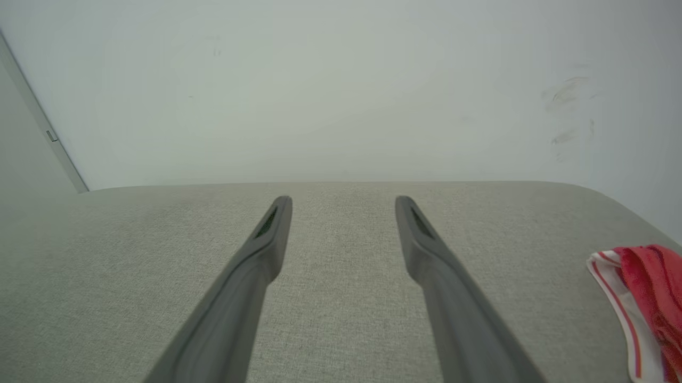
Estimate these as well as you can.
Hey, which is nearer the camera, the spot at x=354, y=359 or the spot at x=118, y=319?

The spot at x=354, y=359

Which one is deeper in the image, the spot at x=88, y=181 or the spot at x=471, y=148?

The spot at x=88, y=181

Which is nearest the camera out of the spot at x=458, y=285 and the spot at x=49, y=193?

The spot at x=458, y=285

Distance of the spot at x=105, y=125 from the lens? Answer in centimetres.

73.2 cm

Distance, the spot at x=354, y=359 to the spot at x=49, y=193? Answer in centimetres.

109.1 cm

Between the spot at x=458, y=285 and the spot at x=105, y=125, what's the distance? Answer in centimetres.

99.3 cm

